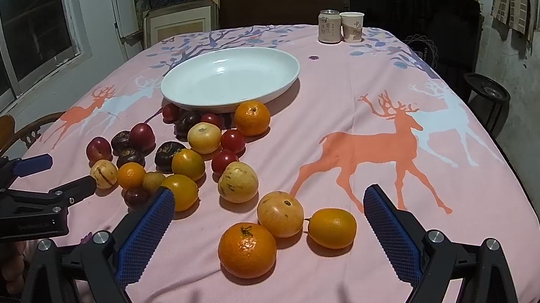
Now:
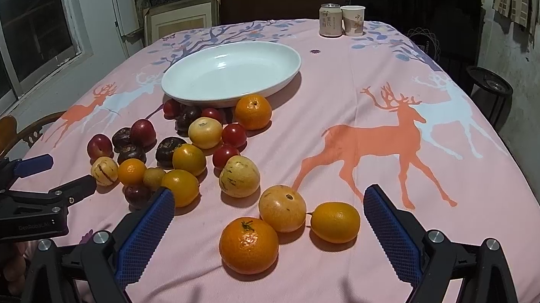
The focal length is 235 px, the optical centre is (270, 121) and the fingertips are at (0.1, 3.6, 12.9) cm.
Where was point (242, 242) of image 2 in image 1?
[241, 247]
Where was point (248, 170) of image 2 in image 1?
[247, 176]
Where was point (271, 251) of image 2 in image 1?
[269, 256]
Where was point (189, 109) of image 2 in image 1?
[188, 114]
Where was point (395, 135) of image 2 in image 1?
[392, 143]
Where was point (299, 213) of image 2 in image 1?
[297, 218]
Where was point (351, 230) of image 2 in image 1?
[348, 236]
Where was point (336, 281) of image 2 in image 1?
[332, 286]
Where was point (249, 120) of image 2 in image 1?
[248, 126]
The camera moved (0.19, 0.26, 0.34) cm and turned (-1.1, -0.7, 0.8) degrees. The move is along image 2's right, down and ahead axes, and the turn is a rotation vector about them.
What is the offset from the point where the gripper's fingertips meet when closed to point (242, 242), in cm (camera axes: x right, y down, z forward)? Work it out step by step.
Match in image 1: (241, 247)
Lens distortion: too large to triangulate
Estimated depth ≈ 14.6 cm
Right of the camera ≈ -2.0 cm
Down from the camera ≈ 8.3 cm
From the fingertips = (right, down, depth) - fingertips = (-2.0, 8.3, 14.6) - (0.1, 3.6, 12.9) = (-2.1, 4.7, 1.7) cm
Is that point where the fingertips would close? no
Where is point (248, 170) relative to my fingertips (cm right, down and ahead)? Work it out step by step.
Match in image 1: (247, 176)
Lens distortion: small
Corrected for the turn = (247, 176) rotated by (1.1, 0.7, -0.8) degrees = (251, 171)
Parallax in x = 251 - 248 = 3 px, too small to triangulate
Estimated depth ≈ 20.9 cm
Right of the camera = (x - centre x) * depth / focal length = (248 - 270) * 20.9 / 235 = -2.0 cm
Down from the camera = (y - centre y) * depth / focal length = (170 - 121) * 20.9 / 235 = 4.4 cm
From the fingertips = (right, down, depth) - fingertips = (-2.0, 4.4, 20.9) - (0.1, 3.6, 12.9) = (-2.1, 0.8, 8.0) cm
Is that point where the fingertips would close? no
